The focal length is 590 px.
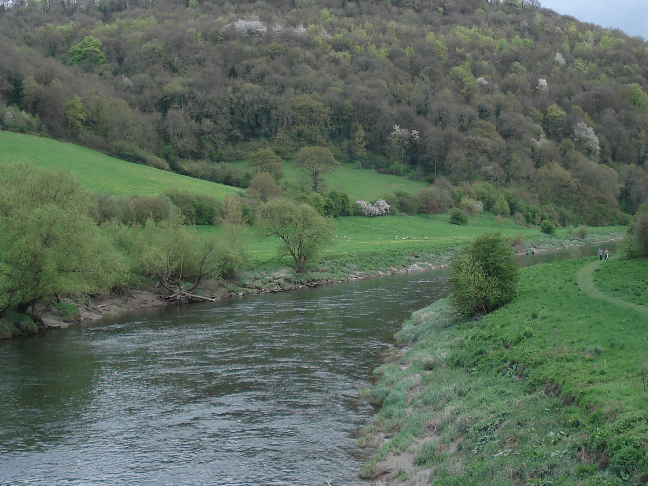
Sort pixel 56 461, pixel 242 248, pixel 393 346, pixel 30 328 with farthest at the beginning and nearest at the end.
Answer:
1. pixel 242 248
2. pixel 30 328
3. pixel 393 346
4. pixel 56 461

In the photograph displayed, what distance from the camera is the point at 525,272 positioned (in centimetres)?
4420

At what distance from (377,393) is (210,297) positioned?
3023 centimetres

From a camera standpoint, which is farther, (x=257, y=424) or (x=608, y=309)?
(x=608, y=309)

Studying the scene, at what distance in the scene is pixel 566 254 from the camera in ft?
249

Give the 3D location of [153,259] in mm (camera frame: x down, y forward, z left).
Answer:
(1209, 47127, 13143)

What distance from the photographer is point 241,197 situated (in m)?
80.6

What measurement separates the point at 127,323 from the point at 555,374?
30.5 metres

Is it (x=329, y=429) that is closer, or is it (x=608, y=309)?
(x=329, y=429)

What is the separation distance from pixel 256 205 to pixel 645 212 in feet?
150

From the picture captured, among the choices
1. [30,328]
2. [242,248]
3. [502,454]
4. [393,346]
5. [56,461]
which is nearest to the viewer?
[502,454]

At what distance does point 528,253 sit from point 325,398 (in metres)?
62.9

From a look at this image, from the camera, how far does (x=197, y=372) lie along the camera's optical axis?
25.9 m

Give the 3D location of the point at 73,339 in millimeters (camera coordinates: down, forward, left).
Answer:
(5379, 34988, 14074)

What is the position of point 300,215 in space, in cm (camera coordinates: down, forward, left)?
(-271, 5782, 221)

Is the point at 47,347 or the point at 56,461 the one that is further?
the point at 47,347

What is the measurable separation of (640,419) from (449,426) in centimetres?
544

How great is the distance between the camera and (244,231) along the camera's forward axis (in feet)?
191

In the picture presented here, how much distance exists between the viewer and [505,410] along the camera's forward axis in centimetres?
1573

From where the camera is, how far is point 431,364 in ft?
76.2

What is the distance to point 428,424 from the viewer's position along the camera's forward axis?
17.2m

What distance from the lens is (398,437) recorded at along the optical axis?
657 inches

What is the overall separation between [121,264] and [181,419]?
23.9 meters
